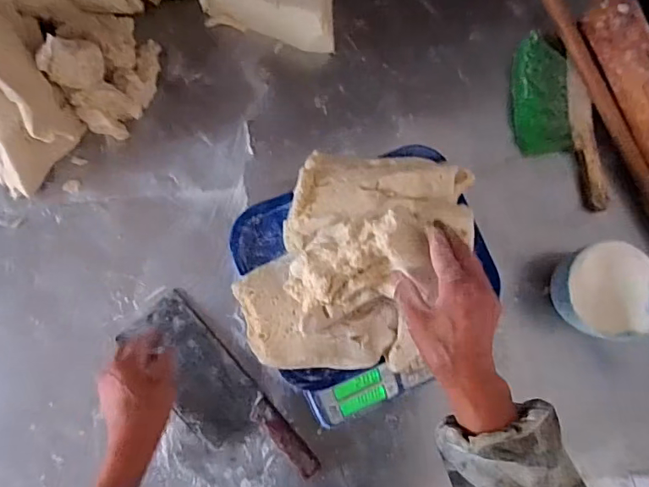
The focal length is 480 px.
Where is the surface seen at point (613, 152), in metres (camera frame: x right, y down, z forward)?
(0.423, -0.132, 0.720)

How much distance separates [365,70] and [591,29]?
1.078 feet

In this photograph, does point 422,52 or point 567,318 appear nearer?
point 567,318

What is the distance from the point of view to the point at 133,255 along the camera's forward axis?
658 mm

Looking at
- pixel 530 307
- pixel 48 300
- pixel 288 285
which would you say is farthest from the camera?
pixel 530 307

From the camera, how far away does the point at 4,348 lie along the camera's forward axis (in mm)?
612

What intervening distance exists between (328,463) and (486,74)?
2.021ft

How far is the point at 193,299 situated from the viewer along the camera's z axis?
65.8 cm

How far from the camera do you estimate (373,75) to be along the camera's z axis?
28.89 inches

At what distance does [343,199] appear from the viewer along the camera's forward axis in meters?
0.540

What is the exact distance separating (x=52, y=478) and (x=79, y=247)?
0.995 feet

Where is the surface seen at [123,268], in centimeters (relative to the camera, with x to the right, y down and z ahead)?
(-27.8, 3.5, 65.3)

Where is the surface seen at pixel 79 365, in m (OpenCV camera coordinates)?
(-0.328, 0.163, 0.628)

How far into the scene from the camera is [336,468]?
647 mm

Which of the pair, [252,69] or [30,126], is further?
[252,69]

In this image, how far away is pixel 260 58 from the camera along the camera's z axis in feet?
2.371

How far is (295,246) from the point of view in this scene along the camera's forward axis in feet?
1.869

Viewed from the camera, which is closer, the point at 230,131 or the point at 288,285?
the point at 288,285

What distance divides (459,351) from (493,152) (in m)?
0.413

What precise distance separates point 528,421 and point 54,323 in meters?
0.580

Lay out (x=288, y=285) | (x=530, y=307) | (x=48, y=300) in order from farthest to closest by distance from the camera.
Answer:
(x=530, y=307)
(x=48, y=300)
(x=288, y=285)

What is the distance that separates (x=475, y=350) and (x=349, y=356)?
14.9cm

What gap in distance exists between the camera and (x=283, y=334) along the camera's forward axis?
1.702ft
